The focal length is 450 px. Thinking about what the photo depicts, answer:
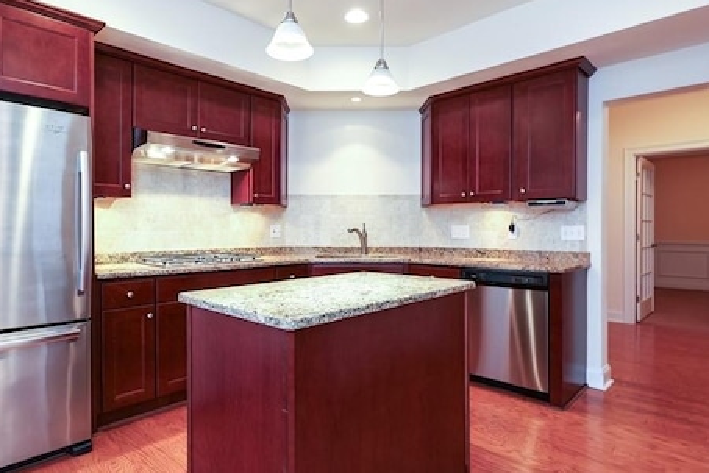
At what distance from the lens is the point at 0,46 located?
1973 mm

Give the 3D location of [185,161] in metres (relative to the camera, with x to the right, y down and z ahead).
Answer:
(-1.27, -0.56, 3.28)

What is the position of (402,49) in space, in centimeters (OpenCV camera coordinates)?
(38, -156, 375)

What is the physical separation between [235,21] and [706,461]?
12.5 ft

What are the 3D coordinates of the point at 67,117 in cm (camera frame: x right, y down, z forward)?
(-143, -59, 216)

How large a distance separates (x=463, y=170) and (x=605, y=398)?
195 centimetres

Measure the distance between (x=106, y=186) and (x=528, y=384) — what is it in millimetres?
3072

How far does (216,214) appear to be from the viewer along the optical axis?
3.74 metres

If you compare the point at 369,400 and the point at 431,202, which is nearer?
the point at 369,400

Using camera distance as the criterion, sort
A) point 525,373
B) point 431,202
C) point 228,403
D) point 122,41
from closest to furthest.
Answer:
point 228,403 < point 122,41 < point 525,373 < point 431,202

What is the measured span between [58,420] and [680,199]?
9735 mm

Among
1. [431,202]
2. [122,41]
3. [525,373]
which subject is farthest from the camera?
[431,202]

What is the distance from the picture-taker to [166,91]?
9.96ft

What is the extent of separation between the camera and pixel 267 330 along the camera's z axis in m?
1.33

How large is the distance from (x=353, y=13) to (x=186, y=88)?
1.30 m

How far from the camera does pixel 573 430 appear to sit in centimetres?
273

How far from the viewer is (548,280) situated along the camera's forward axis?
3010 millimetres

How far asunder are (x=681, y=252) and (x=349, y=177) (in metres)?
7.21

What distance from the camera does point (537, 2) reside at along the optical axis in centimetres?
303

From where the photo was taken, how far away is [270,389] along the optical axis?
1326 millimetres

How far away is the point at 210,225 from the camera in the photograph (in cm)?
370

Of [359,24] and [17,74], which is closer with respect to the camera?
[17,74]
